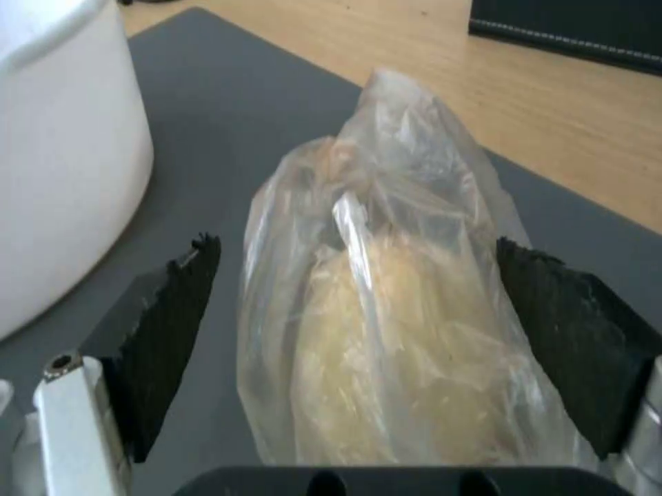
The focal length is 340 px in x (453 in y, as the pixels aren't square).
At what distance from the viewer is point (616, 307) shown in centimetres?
8.2

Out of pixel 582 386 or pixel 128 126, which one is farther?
pixel 128 126

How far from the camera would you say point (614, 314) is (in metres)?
0.079

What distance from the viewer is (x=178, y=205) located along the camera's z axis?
207 millimetres

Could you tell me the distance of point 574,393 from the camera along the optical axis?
8.7cm

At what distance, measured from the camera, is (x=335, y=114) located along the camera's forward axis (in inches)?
9.55

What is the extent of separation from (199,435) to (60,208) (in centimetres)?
11.1

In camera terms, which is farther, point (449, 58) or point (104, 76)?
point (449, 58)

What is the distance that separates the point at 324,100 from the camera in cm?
25.5

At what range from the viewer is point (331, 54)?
29.8cm

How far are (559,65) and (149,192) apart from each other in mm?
303

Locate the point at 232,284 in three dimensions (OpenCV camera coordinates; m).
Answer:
(-0.052, 0.014, 0.170)

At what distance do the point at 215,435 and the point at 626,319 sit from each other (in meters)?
0.135

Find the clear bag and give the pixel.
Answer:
(386, 311)

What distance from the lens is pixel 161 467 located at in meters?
0.127

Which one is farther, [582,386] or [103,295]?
[103,295]

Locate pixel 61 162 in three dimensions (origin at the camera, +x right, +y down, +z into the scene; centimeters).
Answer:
(-12.9, -3.0, 15.5)
